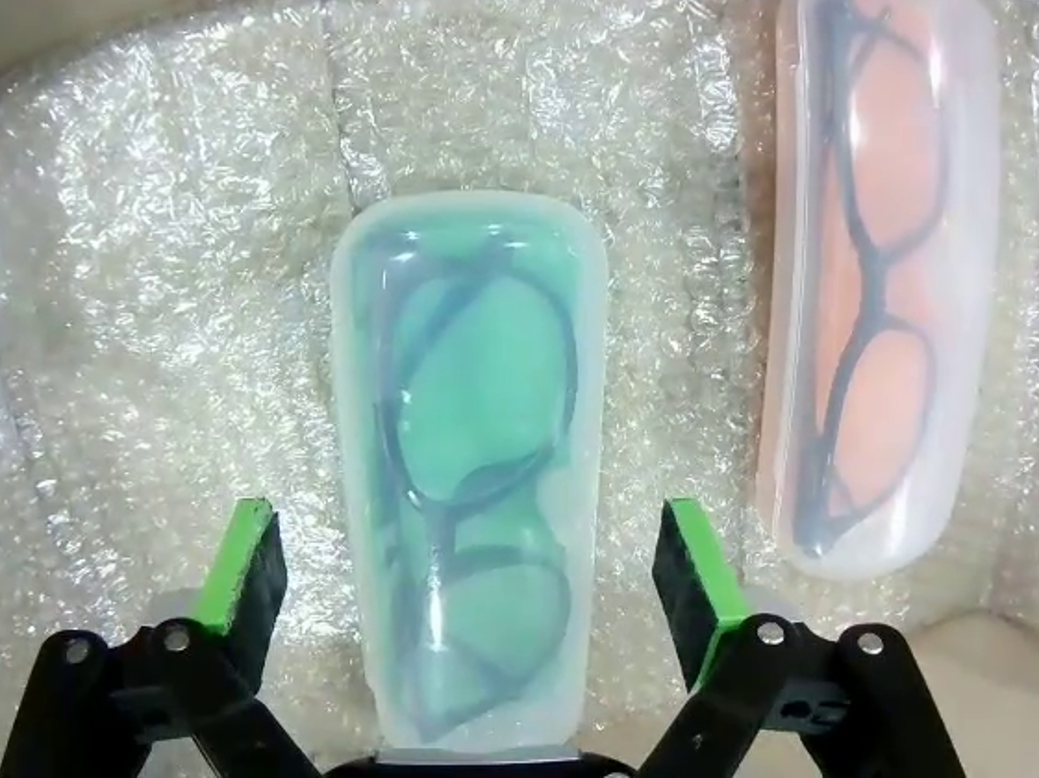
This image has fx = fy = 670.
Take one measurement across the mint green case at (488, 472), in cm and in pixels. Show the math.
Actual span ≈ 6.7 cm
Endpoints: (345, 472), (595, 472)
Apparent span = 595 - 345 = 250 px
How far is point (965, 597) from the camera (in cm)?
20.5
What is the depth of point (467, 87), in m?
0.149
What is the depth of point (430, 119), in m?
0.151
